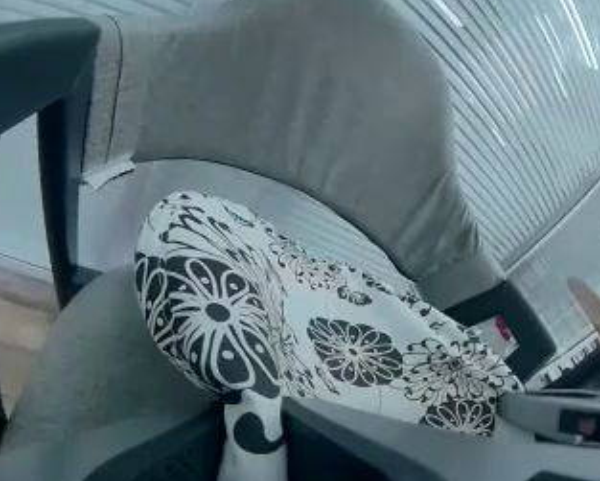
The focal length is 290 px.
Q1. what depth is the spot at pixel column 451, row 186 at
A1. 38.9 centimeters from the camera.

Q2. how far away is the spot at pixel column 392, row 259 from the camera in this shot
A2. Its depth is about 43.2 centimeters.

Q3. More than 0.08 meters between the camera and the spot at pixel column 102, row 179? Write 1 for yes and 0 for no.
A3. 1

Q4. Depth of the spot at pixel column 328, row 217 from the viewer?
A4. Roughly 62.8 centimeters.

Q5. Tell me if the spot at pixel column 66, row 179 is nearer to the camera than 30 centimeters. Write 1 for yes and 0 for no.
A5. 1

